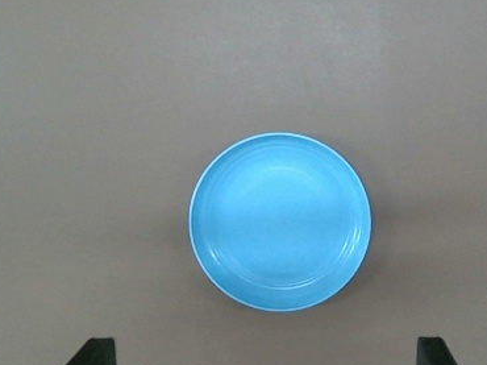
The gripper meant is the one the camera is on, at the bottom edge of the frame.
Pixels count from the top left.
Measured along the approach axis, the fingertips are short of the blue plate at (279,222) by 15.9 inches.
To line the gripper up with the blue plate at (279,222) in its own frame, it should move 0.5 inches left and 1.9 inches down.
